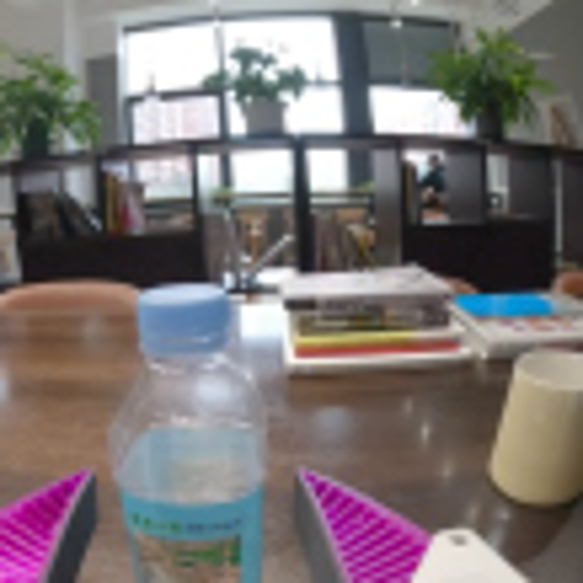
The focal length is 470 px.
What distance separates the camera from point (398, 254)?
67.30 inches

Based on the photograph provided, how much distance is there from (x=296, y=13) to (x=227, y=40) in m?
1.053

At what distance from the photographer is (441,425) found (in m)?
0.410

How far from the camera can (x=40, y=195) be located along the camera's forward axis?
1657 millimetres

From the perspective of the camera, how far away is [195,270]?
1676 millimetres

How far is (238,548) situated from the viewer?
156mm

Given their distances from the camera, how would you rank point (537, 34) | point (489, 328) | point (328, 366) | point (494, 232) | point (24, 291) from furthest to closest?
1. point (537, 34)
2. point (494, 232)
3. point (24, 291)
4. point (489, 328)
5. point (328, 366)

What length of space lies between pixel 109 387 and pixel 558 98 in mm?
2224

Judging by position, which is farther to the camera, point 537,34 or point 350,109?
point 350,109

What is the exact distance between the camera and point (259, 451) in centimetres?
16.3

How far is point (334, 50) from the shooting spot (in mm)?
5774

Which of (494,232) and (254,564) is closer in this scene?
(254,564)

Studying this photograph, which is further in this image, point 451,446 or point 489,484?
point 451,446

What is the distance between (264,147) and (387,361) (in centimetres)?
135.4

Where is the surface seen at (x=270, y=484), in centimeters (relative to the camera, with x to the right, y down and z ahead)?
(-1.1, 14.2, 32.8)

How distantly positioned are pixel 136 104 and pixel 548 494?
256.45 inches

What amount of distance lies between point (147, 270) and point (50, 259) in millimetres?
402

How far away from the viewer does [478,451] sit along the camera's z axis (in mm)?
358

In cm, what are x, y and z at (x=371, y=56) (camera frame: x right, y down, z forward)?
(125.3, -319.9, 584.2)

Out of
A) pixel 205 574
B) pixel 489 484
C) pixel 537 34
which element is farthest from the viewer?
pixel 537 34

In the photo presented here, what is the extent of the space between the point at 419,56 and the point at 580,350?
6491 mm

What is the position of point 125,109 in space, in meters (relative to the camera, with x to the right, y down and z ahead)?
(-2.159, -2.505, 5.748)

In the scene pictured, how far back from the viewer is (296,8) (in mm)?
5530
